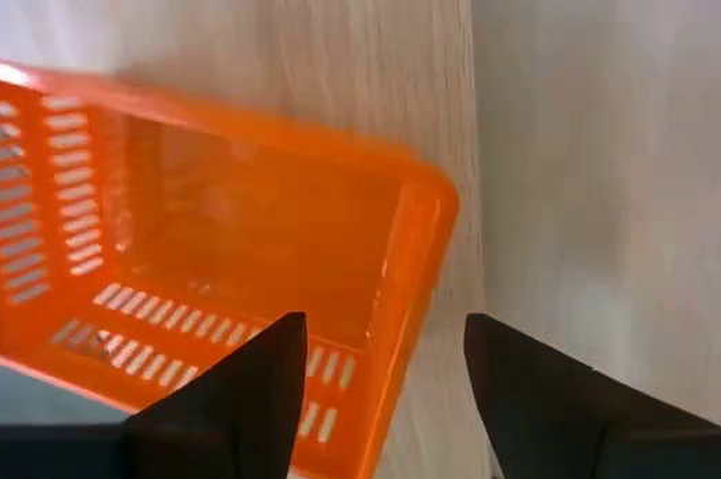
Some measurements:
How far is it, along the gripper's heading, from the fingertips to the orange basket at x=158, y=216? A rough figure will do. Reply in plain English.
About 9 cm.
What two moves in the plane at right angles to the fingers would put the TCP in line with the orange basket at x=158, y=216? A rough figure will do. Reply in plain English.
The move is 9 cm left and 1 cm up.
